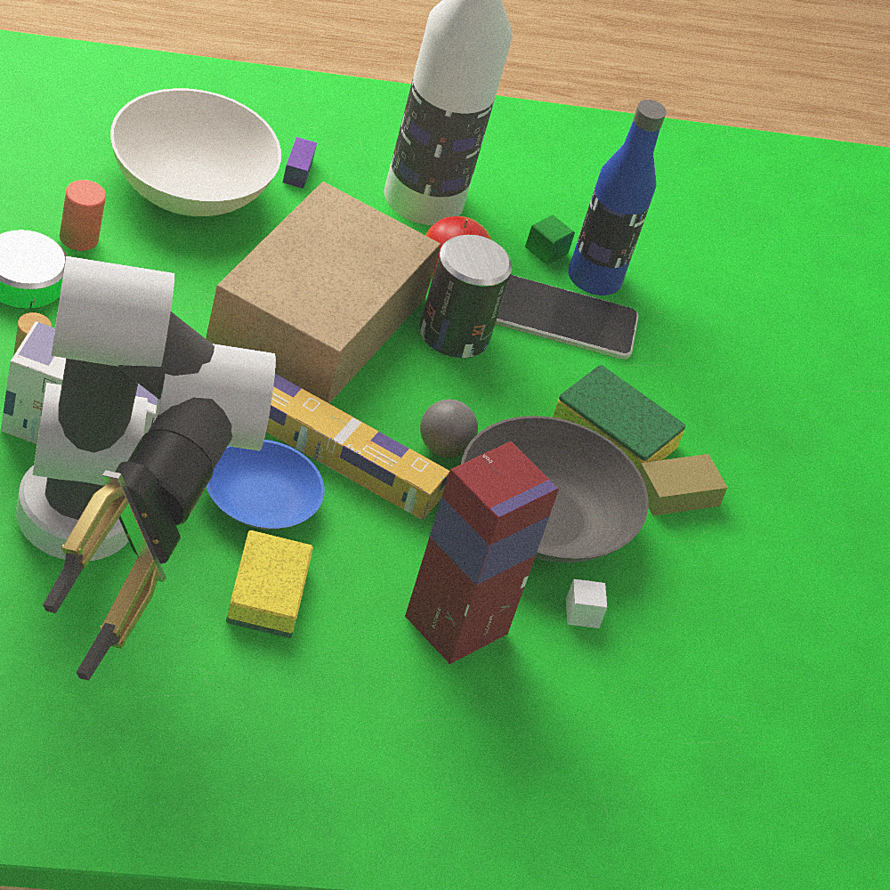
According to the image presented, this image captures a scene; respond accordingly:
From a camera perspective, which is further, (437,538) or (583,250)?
(583,250)

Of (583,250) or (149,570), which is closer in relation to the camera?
(149,570)

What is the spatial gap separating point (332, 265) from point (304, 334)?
0.11m

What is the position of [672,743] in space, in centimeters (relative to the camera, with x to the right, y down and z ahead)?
(20.7, 27.2, 250.8)

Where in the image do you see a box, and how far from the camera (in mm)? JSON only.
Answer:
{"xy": [355, 449], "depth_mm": 2631}

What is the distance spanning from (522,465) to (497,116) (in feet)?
2.54

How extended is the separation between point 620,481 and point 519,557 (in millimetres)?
259

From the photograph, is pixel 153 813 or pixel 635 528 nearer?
pixel 153 813

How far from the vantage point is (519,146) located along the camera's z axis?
10.062 feet

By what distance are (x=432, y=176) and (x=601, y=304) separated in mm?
223

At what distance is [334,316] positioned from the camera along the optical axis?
8.840 ft

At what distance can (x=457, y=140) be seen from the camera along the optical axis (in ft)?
9.38

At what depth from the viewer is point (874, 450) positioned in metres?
2.84

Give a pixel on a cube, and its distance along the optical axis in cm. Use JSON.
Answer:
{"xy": [586, 603], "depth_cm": 256.3}

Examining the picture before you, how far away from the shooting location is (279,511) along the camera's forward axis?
260.0 centimetres

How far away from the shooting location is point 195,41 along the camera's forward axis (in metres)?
4.17

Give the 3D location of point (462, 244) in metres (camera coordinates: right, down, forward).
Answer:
(0.017, -0.201, 2.760)

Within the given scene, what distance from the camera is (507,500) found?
94.26 inches

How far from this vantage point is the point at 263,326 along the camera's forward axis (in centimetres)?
269.1
